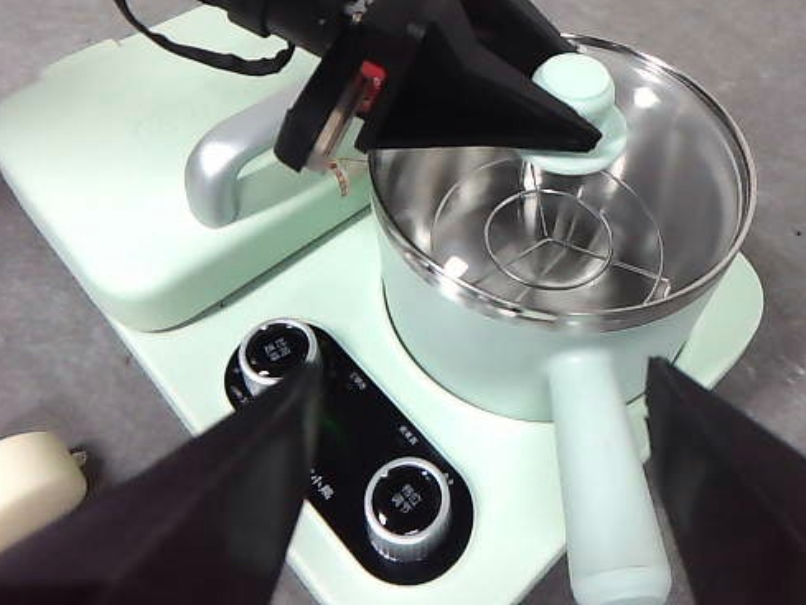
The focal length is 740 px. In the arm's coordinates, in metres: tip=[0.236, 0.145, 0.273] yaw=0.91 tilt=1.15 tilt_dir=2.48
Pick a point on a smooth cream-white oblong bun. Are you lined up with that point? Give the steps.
Smooth cream-white oblong bun: at (18, 482)
Spot straight below the gripper: below the picture
Offset right in the picture ~ -0.190 m
Offset up in the picture ~ 0.070 m
Picture right, in the arm's axes = (cos(yaw), sin(yaw)) = (cos(0.91), sin(0.91)) = (0.614, 0.790)
Picture up, in the arm's axes = (-sin(yaw), cos(yaw)) = (-0.790, 0.614)
Move = offset right * picture right + offset up * picture up = -0.190 * (0.614, 0.790) + 0.070 * (-0.790, 0.614) = (-0.172, -0.107) m
Target = tip + move = (0.236, 0.145) + (-0.172, -0.107) = (0.064, 0.038) m
Distance to move = sqrt((-0.172)**2 + (-0.107)**2) = 0.203 m
Lined up (within 0.02 m)? 0.203 >= 0.02, so no
